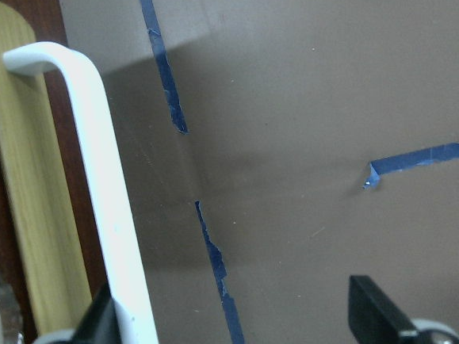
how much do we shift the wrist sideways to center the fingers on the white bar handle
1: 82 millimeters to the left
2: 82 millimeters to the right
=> 1
